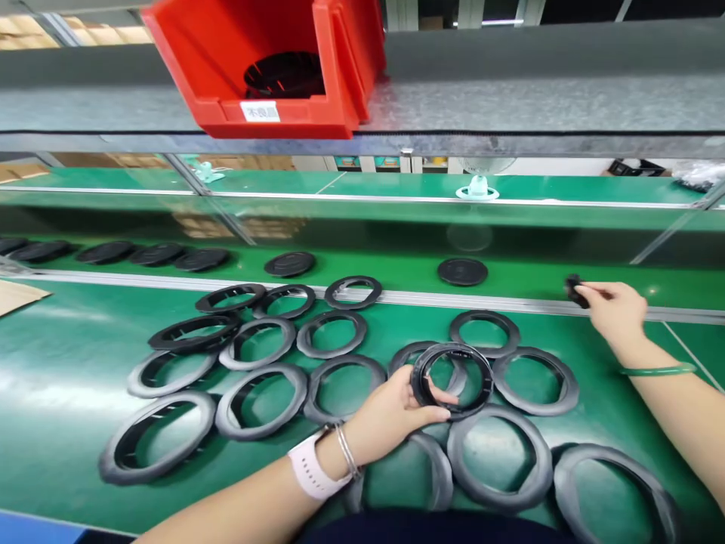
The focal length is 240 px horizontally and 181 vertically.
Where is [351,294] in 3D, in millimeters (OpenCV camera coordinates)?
(-19, 64, 530)

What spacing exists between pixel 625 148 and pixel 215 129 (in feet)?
1.38

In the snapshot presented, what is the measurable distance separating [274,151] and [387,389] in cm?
39.6

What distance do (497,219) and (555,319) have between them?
68.6 centimetres

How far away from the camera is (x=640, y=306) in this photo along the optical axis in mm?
264

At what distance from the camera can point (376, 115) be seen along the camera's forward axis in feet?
0.99

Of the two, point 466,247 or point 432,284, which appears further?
point 466,247

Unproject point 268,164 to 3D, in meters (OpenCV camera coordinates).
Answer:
(-0.612, -0.973, 1.819)

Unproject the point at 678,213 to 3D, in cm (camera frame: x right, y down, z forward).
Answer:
(116.0, -28.9, 61.6)

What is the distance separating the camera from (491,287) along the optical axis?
1.665ft

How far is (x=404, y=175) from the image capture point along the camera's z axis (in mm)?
2292

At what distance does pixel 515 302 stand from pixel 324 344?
377 millimetres

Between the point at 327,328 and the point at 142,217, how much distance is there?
2156 mm

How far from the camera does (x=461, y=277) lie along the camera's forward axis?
0.49m

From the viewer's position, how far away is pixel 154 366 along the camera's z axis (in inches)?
20.93

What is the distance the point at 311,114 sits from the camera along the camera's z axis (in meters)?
0.24

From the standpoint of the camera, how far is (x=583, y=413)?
0.26 meters

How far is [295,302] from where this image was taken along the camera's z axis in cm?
56.4

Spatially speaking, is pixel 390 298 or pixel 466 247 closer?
pixel 390 298

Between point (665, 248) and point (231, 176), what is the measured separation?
7.207 feet
